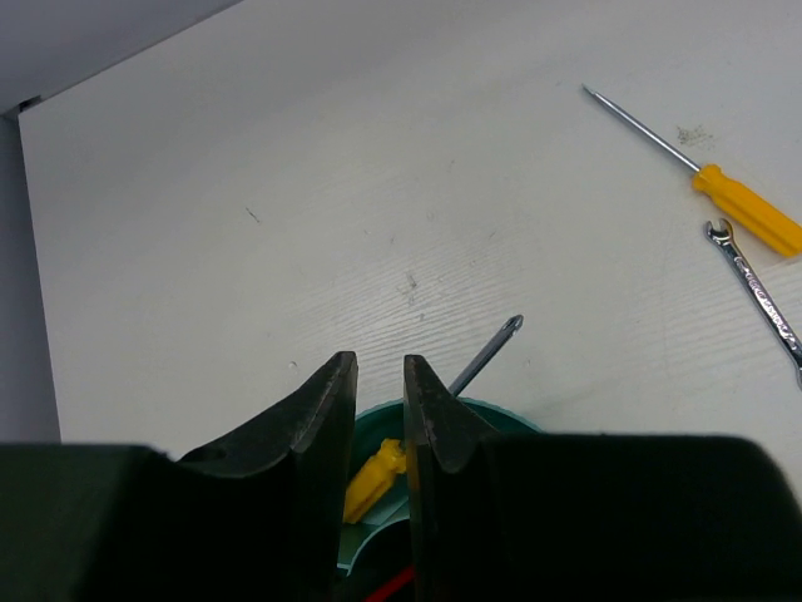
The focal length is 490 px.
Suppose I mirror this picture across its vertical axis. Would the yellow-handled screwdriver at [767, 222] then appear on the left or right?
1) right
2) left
2) left
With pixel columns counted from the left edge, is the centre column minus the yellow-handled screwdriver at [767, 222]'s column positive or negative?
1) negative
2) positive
1) negative
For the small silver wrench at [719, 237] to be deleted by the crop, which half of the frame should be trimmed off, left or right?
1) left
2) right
2) right
